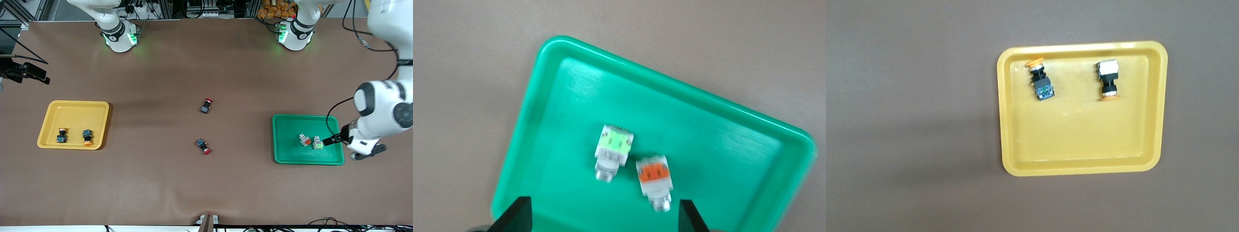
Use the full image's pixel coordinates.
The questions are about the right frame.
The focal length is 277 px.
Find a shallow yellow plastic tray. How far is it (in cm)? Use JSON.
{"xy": [1082, 163], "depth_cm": 59.8}
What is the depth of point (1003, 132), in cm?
57.6
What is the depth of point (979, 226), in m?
0.65
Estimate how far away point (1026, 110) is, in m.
0.58
